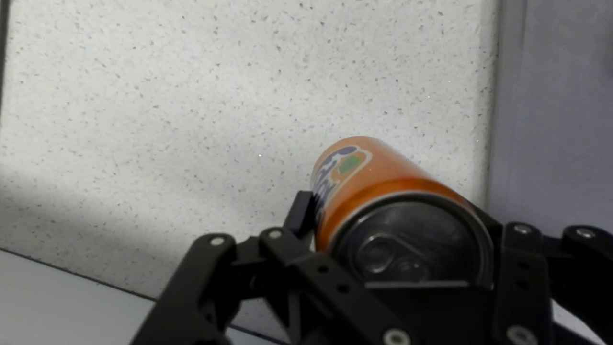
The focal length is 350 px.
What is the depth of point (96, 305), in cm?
29.7
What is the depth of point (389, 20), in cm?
22.5
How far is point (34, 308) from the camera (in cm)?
27.7
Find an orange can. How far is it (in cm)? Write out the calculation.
Location: (401, 230)
Edges: (315, 206), (475, 214)
Apparent size = √((475 - 315)² + (214 - 206)²) = 160 px
Real size ≈ 6.1 cm
Distance from the camera = focal length · real size / apparent size = 350 · 6.1 / 160 = 13.3 cm
